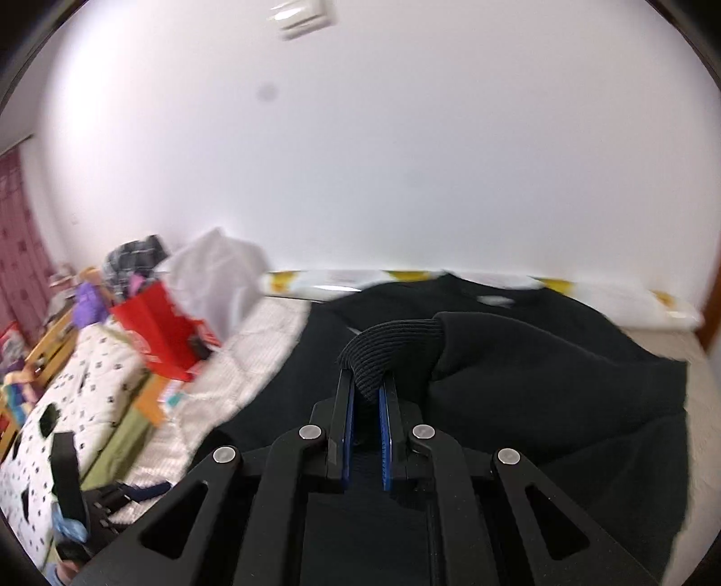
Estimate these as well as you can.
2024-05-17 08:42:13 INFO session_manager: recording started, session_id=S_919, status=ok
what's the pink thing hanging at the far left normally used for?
covering a window
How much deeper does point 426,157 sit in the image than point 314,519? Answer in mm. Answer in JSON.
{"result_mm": 150}
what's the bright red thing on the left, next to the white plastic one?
it looks like a red shopping bag.
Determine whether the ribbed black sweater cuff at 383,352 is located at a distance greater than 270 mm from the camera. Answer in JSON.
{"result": false}
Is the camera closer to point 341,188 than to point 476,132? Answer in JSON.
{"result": false}
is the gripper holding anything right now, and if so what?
it has the ribbed edge of a black garment between its fingers.
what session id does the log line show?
S_919
